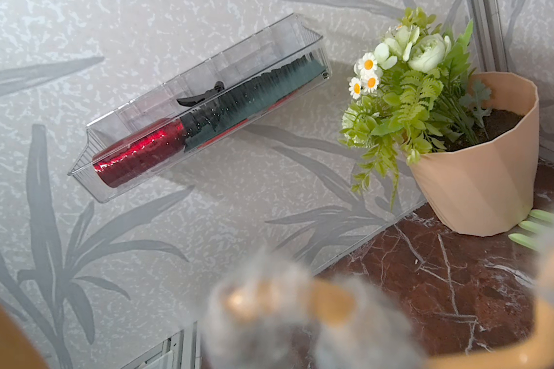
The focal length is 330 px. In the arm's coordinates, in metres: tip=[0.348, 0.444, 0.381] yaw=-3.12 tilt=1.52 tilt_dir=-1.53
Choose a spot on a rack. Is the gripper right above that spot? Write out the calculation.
Rack: at (146, 136)
Where the gripper would land: below the picture
Gap right in the picture ≈ -0.237 m
Gap up in the picture ≈ 0.321 m
Picture right, in the arm's axes = (cos(yaw), sin(yaw)) = (cos(-3.12), sin(-3.12)) = (-1.000, -0.022)
Picture up, in the arm's axes = (-sin(yaw), cos(yaw)) = (0.022, -1.000)
Move = gap right · picture right + gap up · picture up = -0.237 · (-1.000, -0.022) + 0.321 · (0.022, -1.000) = (0.244, -0.316) m
Goal = tip + move = (0.348, 0.444) + (0.244, -0.316) = (0.592, 0.128) m
Distance to move = √(0.244² + (-0.316)²) = 0.399 m
Lined up (within 0.02 m)? 0.399 ≥ 0.02, so no
